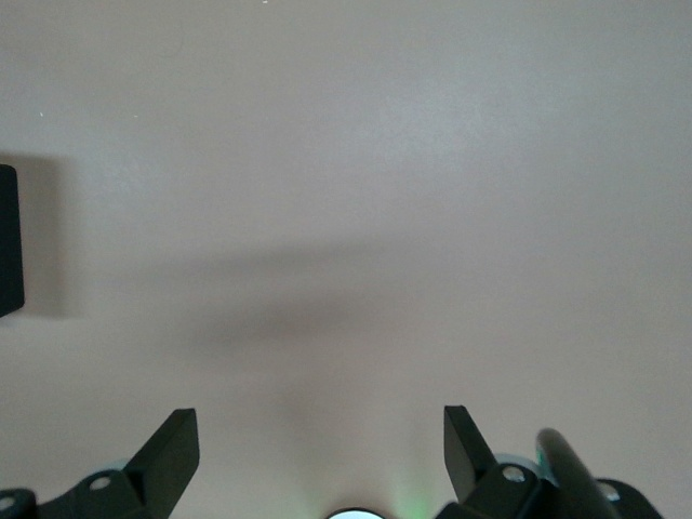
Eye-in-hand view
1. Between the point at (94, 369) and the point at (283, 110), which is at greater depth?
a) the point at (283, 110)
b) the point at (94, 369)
b)
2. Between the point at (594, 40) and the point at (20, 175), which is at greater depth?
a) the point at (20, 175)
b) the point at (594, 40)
a)
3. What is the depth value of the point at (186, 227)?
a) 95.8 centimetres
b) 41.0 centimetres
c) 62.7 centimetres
c)
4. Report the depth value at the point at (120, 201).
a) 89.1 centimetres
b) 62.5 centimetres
b)
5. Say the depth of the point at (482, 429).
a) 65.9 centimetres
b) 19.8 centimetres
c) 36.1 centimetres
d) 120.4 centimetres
a)
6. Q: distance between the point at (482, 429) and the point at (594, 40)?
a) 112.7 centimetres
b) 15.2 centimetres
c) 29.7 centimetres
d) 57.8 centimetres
d)
